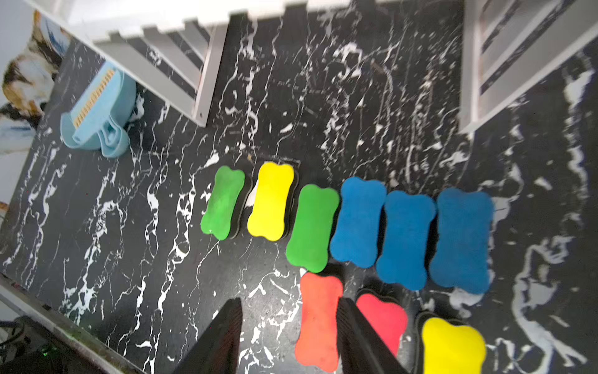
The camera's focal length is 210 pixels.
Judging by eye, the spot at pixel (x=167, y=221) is 268 millimetres from the camera.
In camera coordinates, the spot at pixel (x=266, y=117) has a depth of 251 millimetres.
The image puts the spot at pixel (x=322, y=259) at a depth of 187 millimetres.
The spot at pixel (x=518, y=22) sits 136 millimetres from the camera.
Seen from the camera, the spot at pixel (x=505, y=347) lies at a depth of 158 millimetres.
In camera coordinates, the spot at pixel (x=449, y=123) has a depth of 193 millimetres.
